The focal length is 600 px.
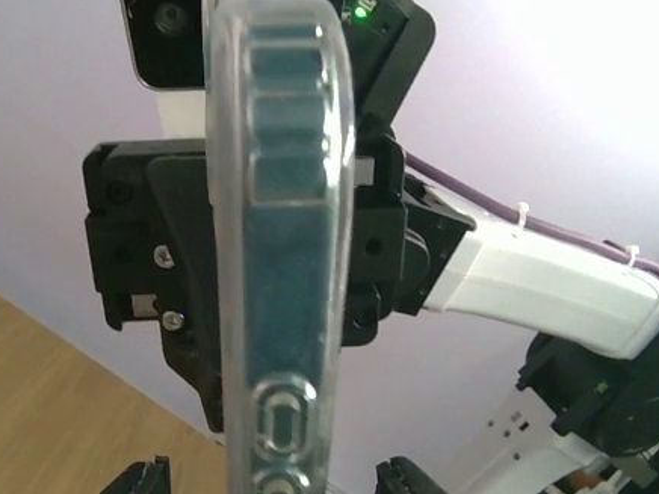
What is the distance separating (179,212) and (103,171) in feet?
0.13

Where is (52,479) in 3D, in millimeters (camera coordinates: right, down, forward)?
(-252, 212, 503)

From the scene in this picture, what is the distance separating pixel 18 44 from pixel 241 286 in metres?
0.73

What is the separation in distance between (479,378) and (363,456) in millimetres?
195

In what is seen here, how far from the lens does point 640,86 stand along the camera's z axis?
70.3 centimetres

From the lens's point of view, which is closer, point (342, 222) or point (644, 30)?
point (342, 222)

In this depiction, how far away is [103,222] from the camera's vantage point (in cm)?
17.8

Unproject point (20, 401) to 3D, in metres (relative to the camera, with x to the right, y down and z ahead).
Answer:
(-0.309, 0.154, 0.555)

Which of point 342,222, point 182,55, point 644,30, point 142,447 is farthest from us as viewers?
point 644,30

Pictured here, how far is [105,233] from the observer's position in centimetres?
18.0

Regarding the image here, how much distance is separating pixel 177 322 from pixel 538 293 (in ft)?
0.78

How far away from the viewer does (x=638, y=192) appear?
73.8 centimetres

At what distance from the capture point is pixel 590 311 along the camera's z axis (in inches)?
14.54

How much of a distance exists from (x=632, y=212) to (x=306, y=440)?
2.511 ft

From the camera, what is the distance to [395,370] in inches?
31.06

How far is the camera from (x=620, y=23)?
0.68 meters

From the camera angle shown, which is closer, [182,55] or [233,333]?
[233,333]

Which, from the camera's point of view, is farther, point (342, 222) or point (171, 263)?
point (171, 263)

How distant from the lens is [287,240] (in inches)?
2.41

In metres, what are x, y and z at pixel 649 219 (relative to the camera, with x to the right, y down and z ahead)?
(0.378, -0.031, 0.747)

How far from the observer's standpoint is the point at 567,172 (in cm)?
72.6

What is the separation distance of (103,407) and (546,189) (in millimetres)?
571

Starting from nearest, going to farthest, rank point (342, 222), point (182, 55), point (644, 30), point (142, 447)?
point (342, 222) → point (182, 55) → point (142, 447) → point (644, 30)
